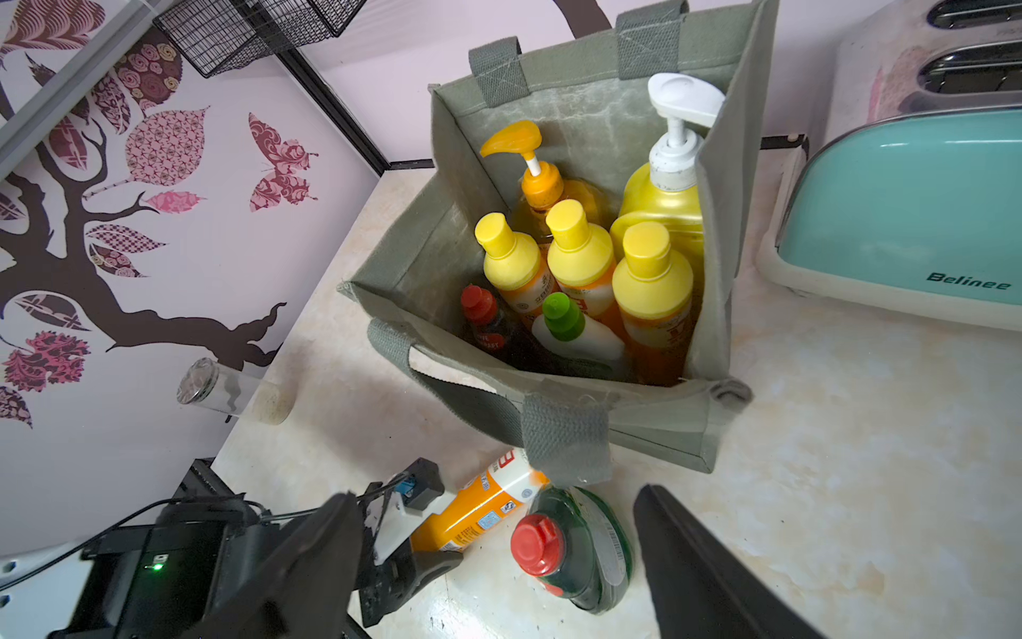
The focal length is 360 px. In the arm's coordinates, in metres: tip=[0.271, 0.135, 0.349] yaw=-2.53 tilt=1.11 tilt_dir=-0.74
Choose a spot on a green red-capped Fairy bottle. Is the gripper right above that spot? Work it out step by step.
Green red-capped Fairy bottle: pixel (575, 547)
Spot straight below the gripper: (640, 557)
Error right in the picture: about -0.025 m
Error up in the picture: about 0.001 m
Picture right, in the arm's axes = (cos(yaw), sin(yaw)) = (cos(-2.53), sin(-2.53)) = (-0.819, -0.574)
Picture up, in the arm's axes = (-sin(yaw), cos(yaw)) = (0.574, -0.819)
Move = error right * picture right + error up * picture up = -0.025 * (-0.819, -0.574) + 0.001 * (0.574, -0.819) = (0.021, 0.014) m
New position = tip + move = (0.271, 0.135) + (0.021, 0.014) = (0.292, 0.149) m
Distance to move = sqrt(0.021^2 + 0.014^2) = 0.025 m
Lined up (within 0.02 m)? 0.025 >= 0.02, so no
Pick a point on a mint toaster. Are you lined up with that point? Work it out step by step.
Mint toaster: pixel (906, 221)
Spot straight below the gripper: (640, 557)
Error right in the picture: about 0.252 m
Error up in the picture: about 0.198 m
Picture right, in the arm's axes = (cos(yaw), sin(yaw)) = (cos(-2.53), sin(-2.53)) = (-0.819, -0.574)
Picture up, in the arm's axes = (-sin(yaw), cos(yaw)) = (0.574, -0.819)
Move = error right * picture right + error up * picture up = 0.252 * (-0.819, -0.574) + 0.198 * (0.574, -0.819) = (-0.093, -0.307) m
New position = tip + move = (0.271, 0.135) + (-0.093, -0.307) = (0.178, -0.172) m
Distance to move = sqrt((-0.093)^2 + (-0.307)^2) = 0.321 m
Lined up (within 0.02 m)? 0.321 >= 0.02, so no
